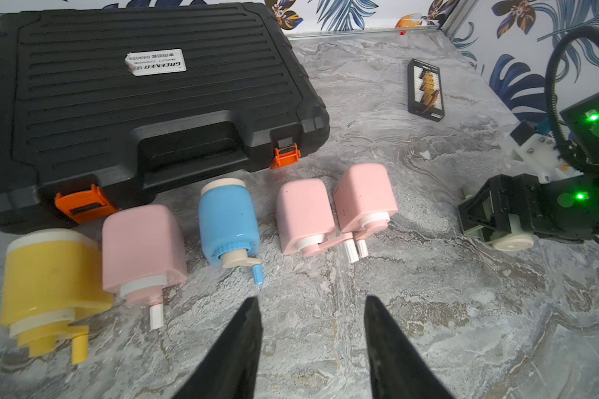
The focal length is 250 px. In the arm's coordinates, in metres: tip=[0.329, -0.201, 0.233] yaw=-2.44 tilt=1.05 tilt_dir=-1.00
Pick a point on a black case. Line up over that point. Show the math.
Black case: pixel (78, 123)
Where the gripper would land: (270, 331)
Error right in the picture ≈ -0.219 m
Error up in the picture ≈ 0.170 m
Picture right, in the arm's axes = (cos(yaw), sin(yaw)) = (cos(-2.44), sin(-2.44)) = (-0.764, -0.645)
Picture up, in the arm's axes = (-sin(yaw), cos(yaw)) = (0.645, -0.764)
Move = error right × picture right + error up × picture up = -0.219 × (-0.764, -0.645) + 0.170 × (0.645, -0.764) = (0.277, 0.011) m
New position = tip + move = (0.329, -0.201) + (0.277, 0.011) = (0.606, -0.190) m
Length of the move = √(0.277² + 0.011²) = 0.277 m
Lined up already (within 0.02 m)? 0.277 ≥ 0.02, so no
